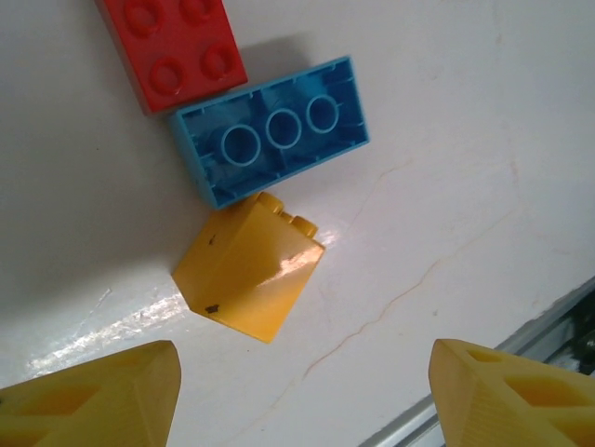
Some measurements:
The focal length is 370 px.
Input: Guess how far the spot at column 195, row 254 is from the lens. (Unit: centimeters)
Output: 12.7cm or so.
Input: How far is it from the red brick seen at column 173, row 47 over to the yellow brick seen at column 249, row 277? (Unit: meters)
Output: About 0.071m, straight-line.
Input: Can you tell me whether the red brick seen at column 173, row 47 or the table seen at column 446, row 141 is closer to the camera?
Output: The red brick, it seems.
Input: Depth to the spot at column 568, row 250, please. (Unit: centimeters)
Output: Maybe 27.2cm.
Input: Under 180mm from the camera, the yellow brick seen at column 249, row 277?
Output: Yes
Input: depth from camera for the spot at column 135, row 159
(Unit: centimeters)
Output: Depth: 12.1cm.
